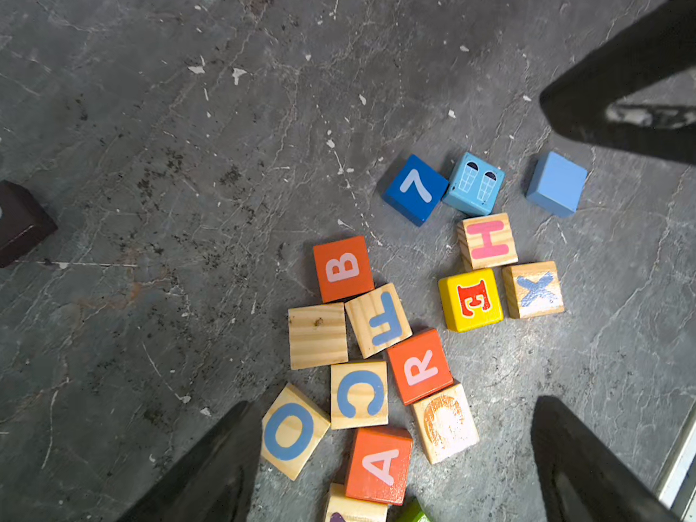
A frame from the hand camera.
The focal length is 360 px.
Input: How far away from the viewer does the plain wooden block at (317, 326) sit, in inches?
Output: 7.7 inches
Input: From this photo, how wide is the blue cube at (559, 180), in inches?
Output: 1.3 inches
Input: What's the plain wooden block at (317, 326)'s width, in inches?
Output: 1.2 inches
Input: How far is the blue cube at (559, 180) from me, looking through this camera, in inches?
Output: 9.3 inches
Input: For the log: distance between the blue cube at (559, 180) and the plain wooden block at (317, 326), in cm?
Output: 17.3 centimeters
